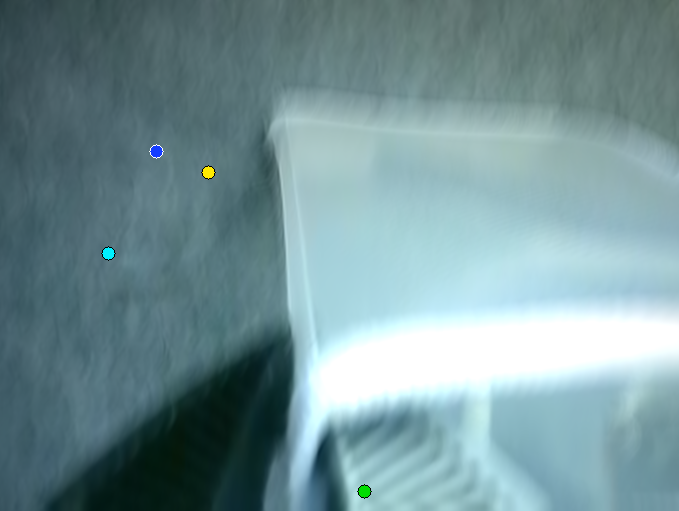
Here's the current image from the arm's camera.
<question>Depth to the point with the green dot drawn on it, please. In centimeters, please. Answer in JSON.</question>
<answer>{"value_cm": 9.5}</answer>
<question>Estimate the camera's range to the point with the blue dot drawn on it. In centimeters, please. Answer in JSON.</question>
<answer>{"value_cm": 29.1}</answer>
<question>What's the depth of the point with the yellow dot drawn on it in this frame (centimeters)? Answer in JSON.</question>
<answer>{"value_cm": 29.3}</answer>
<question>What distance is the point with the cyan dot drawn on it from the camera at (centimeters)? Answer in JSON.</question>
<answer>{"value_cm": 28.9}</answer>
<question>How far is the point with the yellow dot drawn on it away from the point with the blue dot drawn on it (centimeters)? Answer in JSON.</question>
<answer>{"value_cm": 2.2}</answer>
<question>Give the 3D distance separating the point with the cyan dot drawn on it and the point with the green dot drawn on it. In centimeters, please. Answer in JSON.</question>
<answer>{"value_cm": 21.7}</answer>
